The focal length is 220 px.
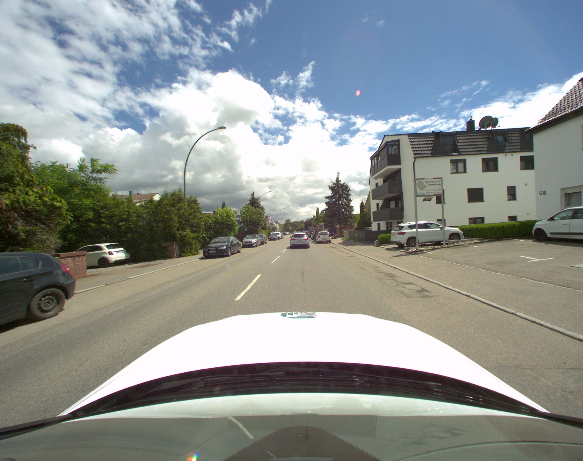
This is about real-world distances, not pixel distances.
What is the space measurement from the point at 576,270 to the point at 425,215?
619 inches

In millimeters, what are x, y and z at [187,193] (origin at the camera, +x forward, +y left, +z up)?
(17938, 8881, 2879)

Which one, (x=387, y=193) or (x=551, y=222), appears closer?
(x=551, y=222)

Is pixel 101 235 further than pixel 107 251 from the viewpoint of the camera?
Yes

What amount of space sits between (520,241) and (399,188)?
13126 mm

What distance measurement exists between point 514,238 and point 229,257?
17.0 metres

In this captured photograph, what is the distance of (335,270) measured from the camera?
338 inches

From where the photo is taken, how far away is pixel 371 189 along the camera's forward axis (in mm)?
32886

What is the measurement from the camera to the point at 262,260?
1233cm

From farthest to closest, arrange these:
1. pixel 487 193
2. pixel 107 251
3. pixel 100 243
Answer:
pixel 487 193 → pixel 100 243 → pixel 107 251

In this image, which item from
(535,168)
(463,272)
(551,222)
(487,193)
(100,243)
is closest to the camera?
(463,272)

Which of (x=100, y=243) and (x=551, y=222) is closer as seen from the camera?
(x=551, y=222)

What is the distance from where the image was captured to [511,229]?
12.3 meters

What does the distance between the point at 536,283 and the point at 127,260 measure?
770 inches

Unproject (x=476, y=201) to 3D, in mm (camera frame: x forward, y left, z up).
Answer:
(20759, -17163, 2622)

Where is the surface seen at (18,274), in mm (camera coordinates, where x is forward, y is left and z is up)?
(4366, 5546, -885)

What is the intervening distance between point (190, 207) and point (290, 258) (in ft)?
33.8

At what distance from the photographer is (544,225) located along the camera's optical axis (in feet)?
33.8

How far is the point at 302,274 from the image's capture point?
25.7 feet

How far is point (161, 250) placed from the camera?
1568cm

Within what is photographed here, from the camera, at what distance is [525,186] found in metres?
20.6

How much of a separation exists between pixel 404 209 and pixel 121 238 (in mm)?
25965

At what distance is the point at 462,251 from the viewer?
35.0 ft
